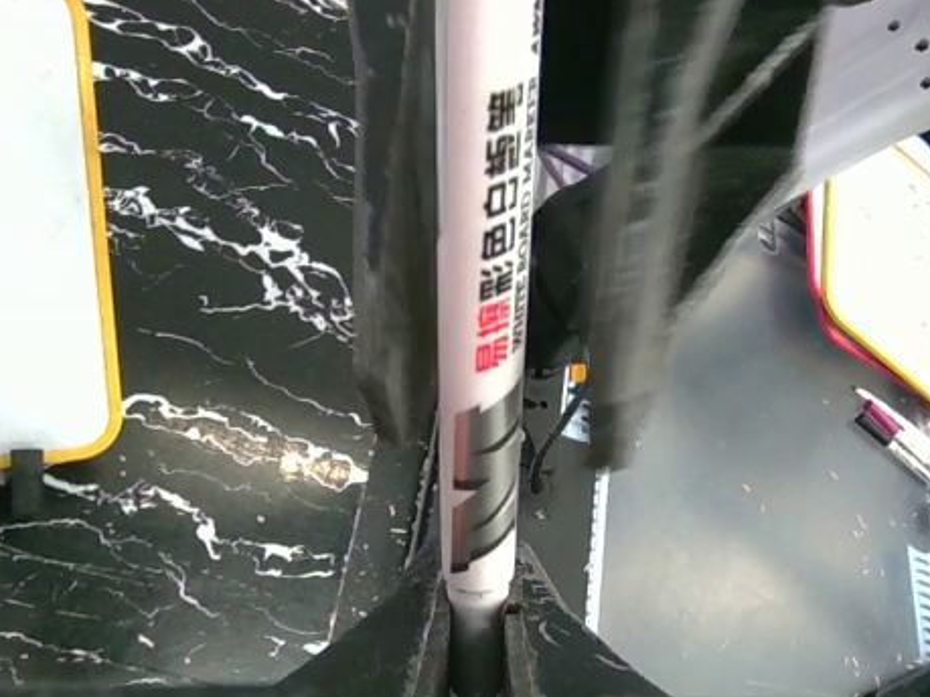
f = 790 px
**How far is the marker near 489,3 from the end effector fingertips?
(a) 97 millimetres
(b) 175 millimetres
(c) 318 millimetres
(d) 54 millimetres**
(a) 97 millimetres

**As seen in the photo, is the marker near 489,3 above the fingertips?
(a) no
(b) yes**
(b) yes

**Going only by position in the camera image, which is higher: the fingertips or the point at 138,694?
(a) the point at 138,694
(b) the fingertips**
(b) the fingertips

